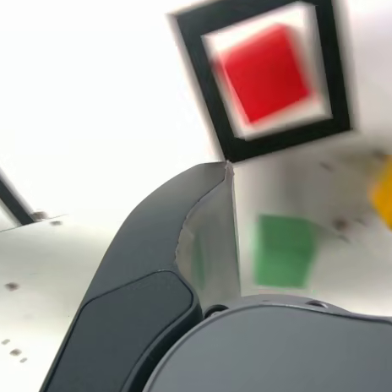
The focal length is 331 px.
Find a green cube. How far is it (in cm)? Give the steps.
Location: (285, 250)
Edges: (282, 287), (289, 216)
Apparent size = sqrt((289 - 282)**2 + (287 - 216)**2) = 71 px
True size ~ 5.6 cm
Distance = focal length * true size / apparent size = 331 * 5.6 / 71 = 26.1 cm
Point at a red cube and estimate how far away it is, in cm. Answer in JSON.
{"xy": [265, 72], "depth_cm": 17.2}
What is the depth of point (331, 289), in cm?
30.9
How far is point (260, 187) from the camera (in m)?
0.255
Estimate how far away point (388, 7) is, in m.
0.188
